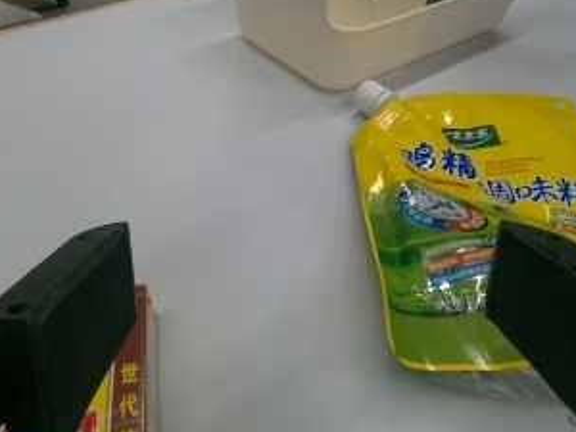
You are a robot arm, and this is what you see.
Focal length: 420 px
Q1. By how much does the camera's distance to the spot at pixel 160,269 exceed its distance to the spot at pixel 356,398? Reply in plain English.
A1. That's about 1.4 in.

Q2. From this vantage point, how far off is the pouch located at 480,208? Reply in plain English.
A2. Approximately 8.0 in.

Q3. Give the depth of the spot at pixel 214,150 relative to the camera. Reply in plain English.
A3. Around 10.0 in.

Q4. So how far away from us is the spot at pixel 6,198 in this picture? Reply in plain English.
A4. 8.6 in or so.

Q5. Straight-line distance, the pouch located at 480,208 to the spot at pixel 356,398? Reply in plain English.
A5. I'd say 4.3 in.

Q6. Where along the depth axis is the spot at pixel 227,394, counting from the camera? Reply in plain English.
A6. It's about 6.1 in away.

Q7. Range to the spot at pixel 342,348? Reply in plain English.
A7. 6.7 in.

